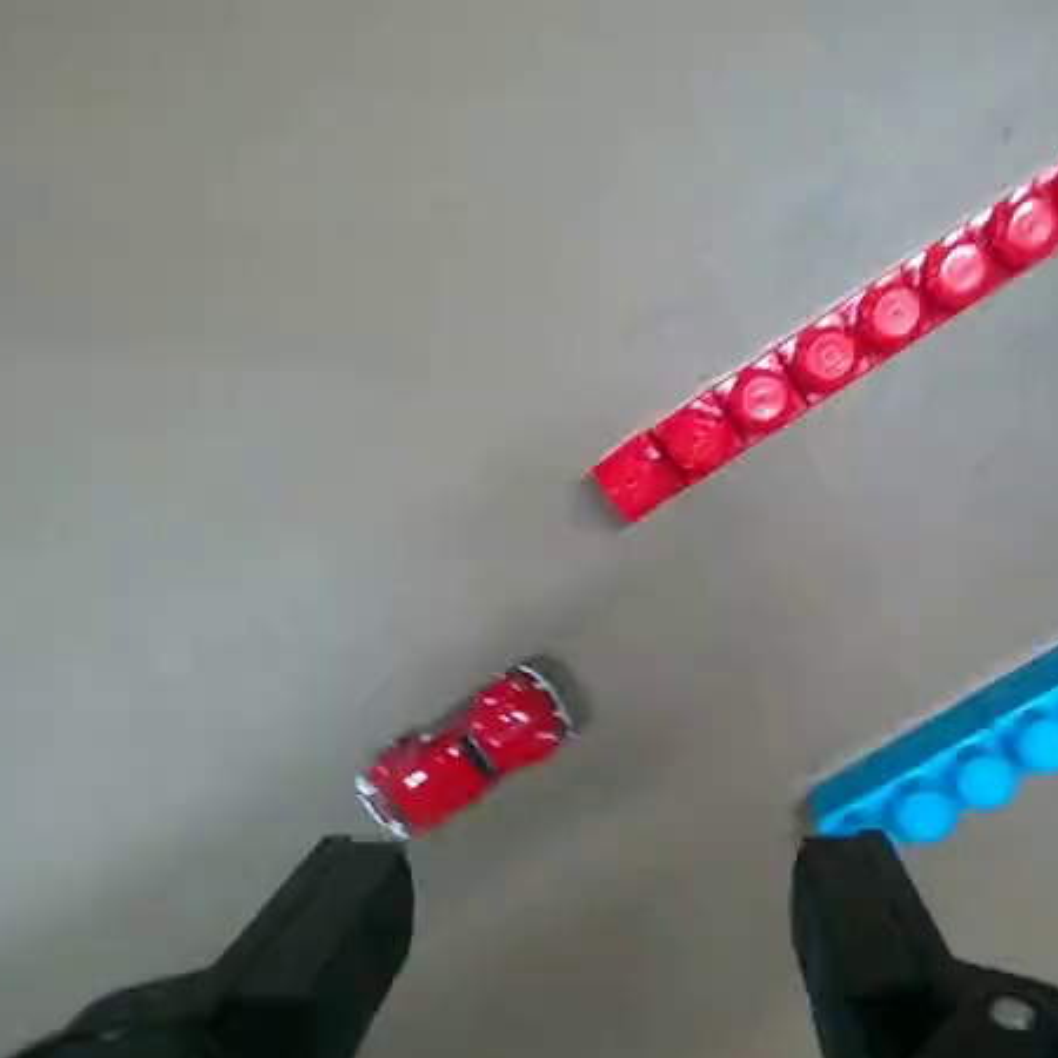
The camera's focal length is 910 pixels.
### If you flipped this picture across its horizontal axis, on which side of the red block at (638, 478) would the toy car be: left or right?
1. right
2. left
2

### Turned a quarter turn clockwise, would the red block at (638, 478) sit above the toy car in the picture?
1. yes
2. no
2

